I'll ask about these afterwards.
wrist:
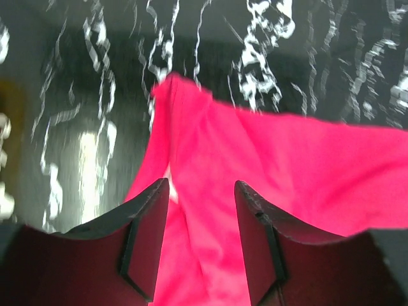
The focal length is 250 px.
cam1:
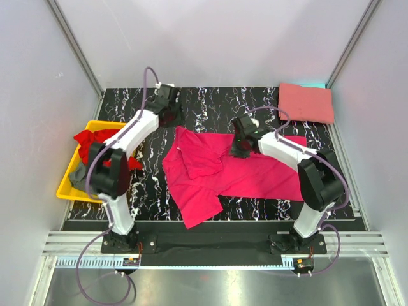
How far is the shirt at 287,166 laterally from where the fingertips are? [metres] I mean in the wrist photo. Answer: right by 0.101 m
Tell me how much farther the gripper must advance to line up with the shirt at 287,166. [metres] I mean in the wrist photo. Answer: 0.104 m
